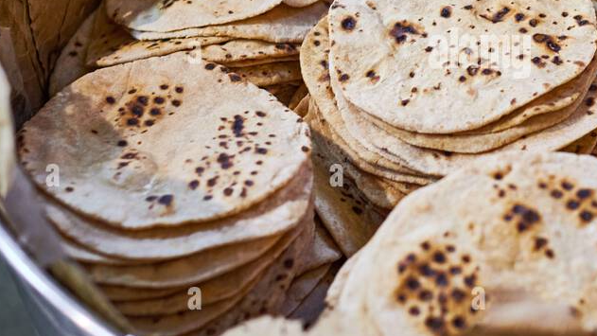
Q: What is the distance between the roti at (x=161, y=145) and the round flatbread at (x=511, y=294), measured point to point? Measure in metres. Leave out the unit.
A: 0.228
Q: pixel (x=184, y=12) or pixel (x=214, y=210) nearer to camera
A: pixel (x=214, y=210)
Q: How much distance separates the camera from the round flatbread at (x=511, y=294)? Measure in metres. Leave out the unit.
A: 0.768
